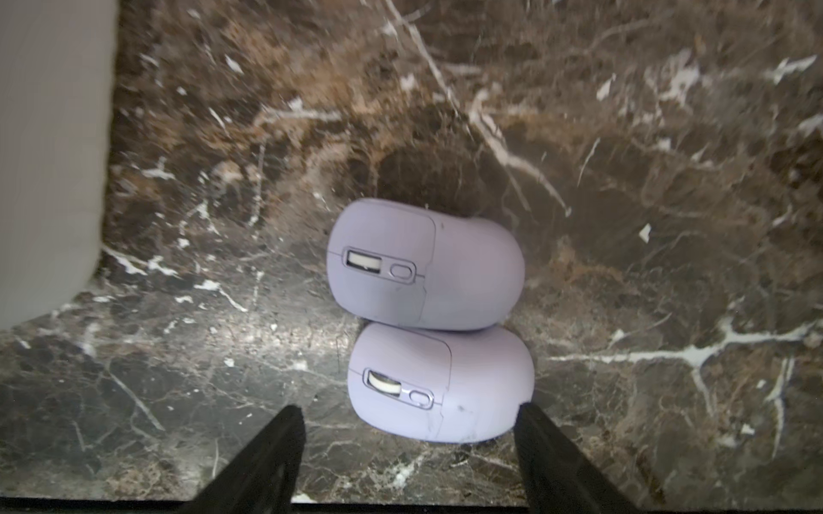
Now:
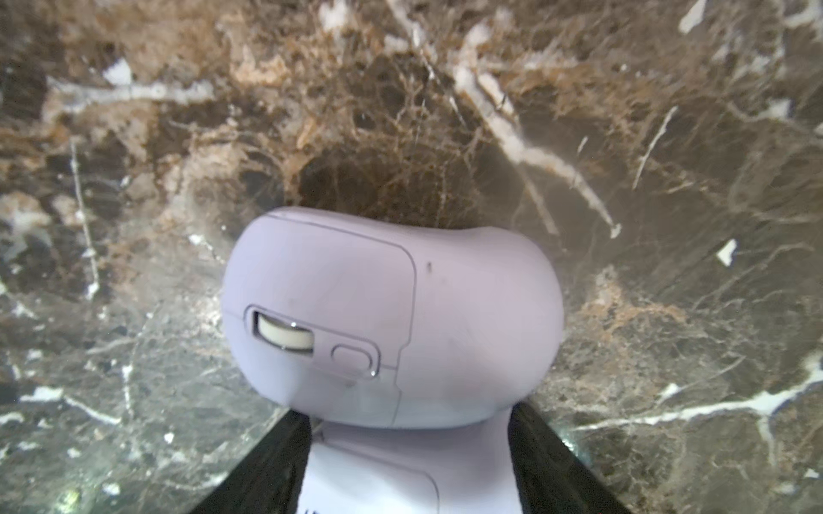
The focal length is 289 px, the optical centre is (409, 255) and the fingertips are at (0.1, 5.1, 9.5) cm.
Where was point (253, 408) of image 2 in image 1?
[330, 311]
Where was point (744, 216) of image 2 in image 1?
[653, 209]
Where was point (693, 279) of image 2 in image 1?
[624, 250]
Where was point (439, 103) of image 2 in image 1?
[460, 128]
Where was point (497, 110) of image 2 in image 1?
[492, 134]
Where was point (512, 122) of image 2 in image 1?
[501, 142]
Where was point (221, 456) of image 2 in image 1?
[303, 346]
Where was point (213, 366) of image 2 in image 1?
[311, 278]
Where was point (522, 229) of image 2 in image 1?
[508, 206]
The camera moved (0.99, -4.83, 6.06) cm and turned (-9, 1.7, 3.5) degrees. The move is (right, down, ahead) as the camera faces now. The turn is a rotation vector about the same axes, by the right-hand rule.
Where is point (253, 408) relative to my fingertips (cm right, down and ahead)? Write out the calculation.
In image 1: (330, 311)
Lens distortion: small
Without the rotation = (330, 311) rotated by (9, -1.7, -3.5) degrees = (324, 270)
Parallax in y = 270 - 408 = -138 px
Pixels from centre = 270 - 255 = 15 px
Depth = (focal length × move down - pixels from centre × move ahead) / parallax = (289 × (-4.83) - 15 × 6.06) / (-138) = (-1395.87 - 90.9) / (-138) = -1486.77 / (-138) = 10.8 cm
Right of the camera ≈ -5.9 cm
Down from the camera ≈ 5.3 cm
From the fingertips = (right, down, depth) - fingertips = (-5.9, 5.3, 10.8) - (0.1, 5.1, 9.5) = (-6.0, 0.2, 1.3) cm
Between the fingers? no
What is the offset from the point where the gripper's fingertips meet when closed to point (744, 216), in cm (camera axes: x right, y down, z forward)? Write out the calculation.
In image 1: (653, 209)
Lens distortion: small
Without the rotation = (653, 209) rotated by (9, -1.7, -3.5) degrees = (644, 148)
Parallax in x = 644 - 744 = -100 px
Pixels from centre = 644 - 409 = 235 px
Depth = (focal length × move right - pixels from centre × move ahead) / parallax = (289 × 0.99 - 235 × 6.06) / (-100) = (286.11 - 1424.1) / (-100) = -1137.99 / (-100) = 11.4 cm
Right of the camera ≈ 13.3 cm
Down from the camera ≈ -1.4 cm
From the fingertips = (right, down, depth) - fingertips = (13.3, -1.4, 11.4) - (0.1, 5.1, 9.5) = (13.2, -6.5, 1.9) cm
Between the fingers? no
